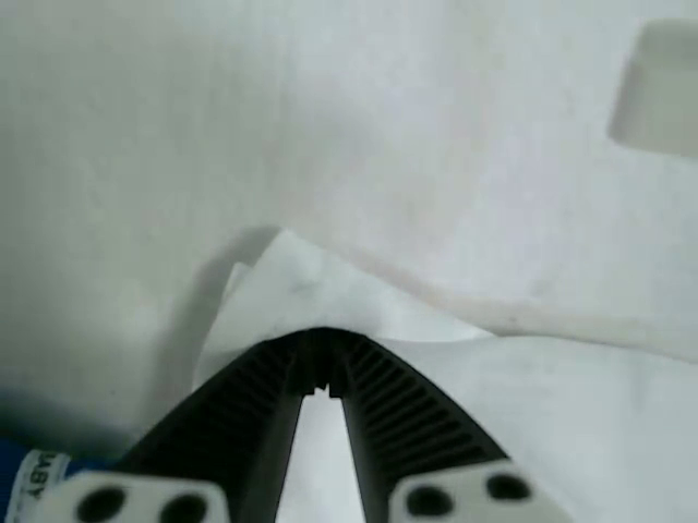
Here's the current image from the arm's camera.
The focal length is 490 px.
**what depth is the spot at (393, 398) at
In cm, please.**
10.1 centimetres

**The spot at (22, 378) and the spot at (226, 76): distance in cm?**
9.6 centimetres

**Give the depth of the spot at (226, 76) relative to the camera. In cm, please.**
10.4 centimetres

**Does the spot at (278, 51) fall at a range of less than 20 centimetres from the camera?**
yes

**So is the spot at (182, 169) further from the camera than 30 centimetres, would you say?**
no

